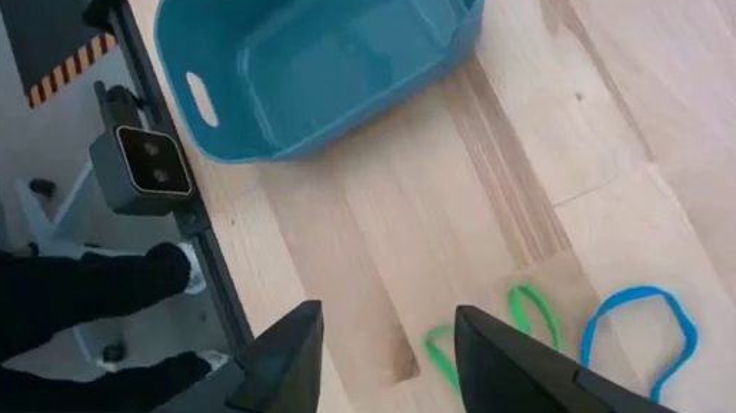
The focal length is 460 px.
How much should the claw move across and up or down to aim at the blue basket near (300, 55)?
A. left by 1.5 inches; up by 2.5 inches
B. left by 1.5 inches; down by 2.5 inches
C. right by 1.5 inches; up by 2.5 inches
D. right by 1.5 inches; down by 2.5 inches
A.
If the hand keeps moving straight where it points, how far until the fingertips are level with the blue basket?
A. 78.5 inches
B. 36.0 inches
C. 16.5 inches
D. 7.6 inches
D.
